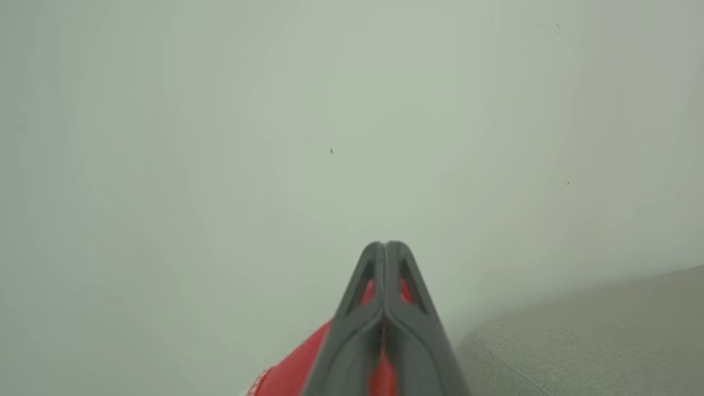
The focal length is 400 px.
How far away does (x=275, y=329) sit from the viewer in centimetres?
61.8

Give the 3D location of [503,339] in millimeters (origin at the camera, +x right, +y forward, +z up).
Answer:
(238, 579, -220)

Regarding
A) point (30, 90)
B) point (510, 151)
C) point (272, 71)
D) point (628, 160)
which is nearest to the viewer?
point (30, 90)

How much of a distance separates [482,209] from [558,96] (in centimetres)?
26.3

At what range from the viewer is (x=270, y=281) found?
59.8 cm

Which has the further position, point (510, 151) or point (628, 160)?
point (628, 160)

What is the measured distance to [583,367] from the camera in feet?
1.627

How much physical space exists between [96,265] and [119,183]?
108 millimetres

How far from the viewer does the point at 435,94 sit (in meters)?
0.645

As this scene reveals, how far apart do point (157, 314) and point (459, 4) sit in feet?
2.088

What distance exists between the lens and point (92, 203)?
0.489m

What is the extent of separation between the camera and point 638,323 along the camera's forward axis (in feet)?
1.958

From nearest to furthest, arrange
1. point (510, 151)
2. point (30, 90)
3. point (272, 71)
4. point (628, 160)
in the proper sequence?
point (30, 90), point (272, 71), point (510, 151), point (628, 160)

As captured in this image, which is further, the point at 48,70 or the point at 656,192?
the point at 656,192

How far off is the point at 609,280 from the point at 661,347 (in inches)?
18.54

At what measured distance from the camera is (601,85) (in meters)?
0.789

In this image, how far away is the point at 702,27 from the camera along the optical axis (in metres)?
0.881

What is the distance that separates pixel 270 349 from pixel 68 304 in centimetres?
28.0

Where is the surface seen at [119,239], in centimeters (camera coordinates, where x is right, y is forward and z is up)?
(-28.9, 50.6, -5.2)

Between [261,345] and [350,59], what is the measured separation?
0.450 m

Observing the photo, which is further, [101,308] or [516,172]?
[516,172]

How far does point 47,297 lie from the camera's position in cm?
48.7

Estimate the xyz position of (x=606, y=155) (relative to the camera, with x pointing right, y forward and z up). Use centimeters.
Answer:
(56.6, 84.4, 9.7)
